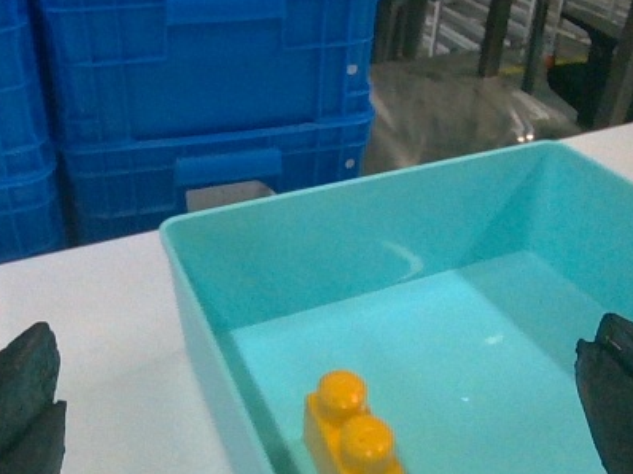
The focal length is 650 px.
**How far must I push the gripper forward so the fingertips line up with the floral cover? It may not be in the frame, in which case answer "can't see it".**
can't see it

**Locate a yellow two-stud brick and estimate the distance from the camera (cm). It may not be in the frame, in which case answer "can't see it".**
column 352, row 454, 30.1 centimeters

